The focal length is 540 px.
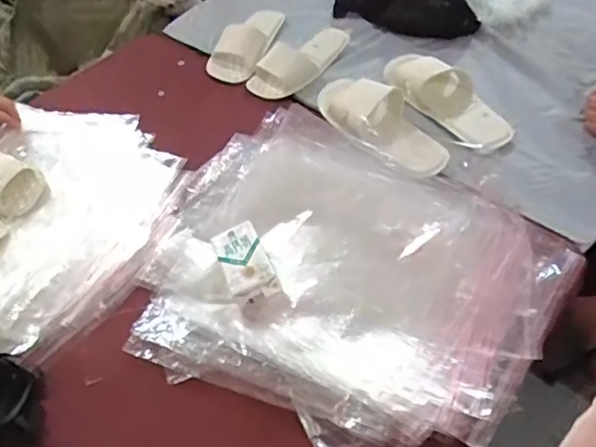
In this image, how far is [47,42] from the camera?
1424 mm

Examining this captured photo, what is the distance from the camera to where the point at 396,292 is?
0.68 m

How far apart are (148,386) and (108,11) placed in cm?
100.4

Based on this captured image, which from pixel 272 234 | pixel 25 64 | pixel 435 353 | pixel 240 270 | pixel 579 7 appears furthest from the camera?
pixel 25 64

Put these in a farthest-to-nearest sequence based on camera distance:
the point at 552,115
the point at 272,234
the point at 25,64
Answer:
the point at 25,64 → the point at 552,115 → the point at 272,234

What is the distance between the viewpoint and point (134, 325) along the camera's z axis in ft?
2.35

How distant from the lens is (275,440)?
0.61 meters

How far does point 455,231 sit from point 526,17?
0.58 m

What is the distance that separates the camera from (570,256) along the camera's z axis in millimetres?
664

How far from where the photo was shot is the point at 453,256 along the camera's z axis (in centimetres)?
68.9

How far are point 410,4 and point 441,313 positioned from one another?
0.65 meters

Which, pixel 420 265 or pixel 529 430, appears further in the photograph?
pixel 529 430

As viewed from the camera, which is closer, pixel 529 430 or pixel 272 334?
pixel 272 334

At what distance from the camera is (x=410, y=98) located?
0.91 meters

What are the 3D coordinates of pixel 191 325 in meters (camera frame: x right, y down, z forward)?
(-0.139, 0.132, 0.701)

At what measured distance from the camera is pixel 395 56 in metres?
1.01

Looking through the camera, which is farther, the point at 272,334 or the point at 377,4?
the point at 377,4

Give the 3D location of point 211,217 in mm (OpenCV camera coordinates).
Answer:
(-129, -8, 805)

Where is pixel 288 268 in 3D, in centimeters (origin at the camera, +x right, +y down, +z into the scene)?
(-1.3, 6.1, 72.7)

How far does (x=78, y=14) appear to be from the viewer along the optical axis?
4.394 ft

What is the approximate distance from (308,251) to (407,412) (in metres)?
0.24

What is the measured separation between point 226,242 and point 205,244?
0.125ft

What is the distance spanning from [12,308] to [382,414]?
0.49m
